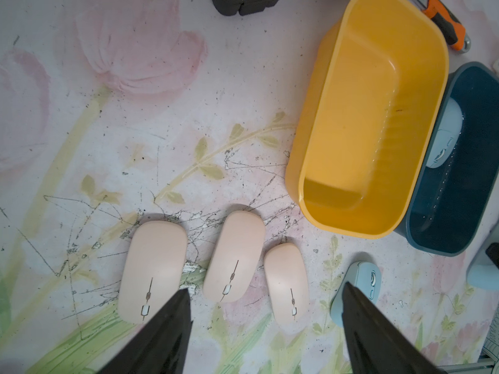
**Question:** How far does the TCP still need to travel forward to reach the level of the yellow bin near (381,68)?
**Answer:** 26.9 cm

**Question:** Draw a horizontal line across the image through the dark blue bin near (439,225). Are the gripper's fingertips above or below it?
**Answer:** below

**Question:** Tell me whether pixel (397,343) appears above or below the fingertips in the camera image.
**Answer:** below

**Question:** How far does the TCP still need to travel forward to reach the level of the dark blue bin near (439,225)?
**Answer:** 23.0 cm

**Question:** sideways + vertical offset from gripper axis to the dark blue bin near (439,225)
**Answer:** 29.8 cm right, 13.8 cm down

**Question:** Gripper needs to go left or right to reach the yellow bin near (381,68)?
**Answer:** right

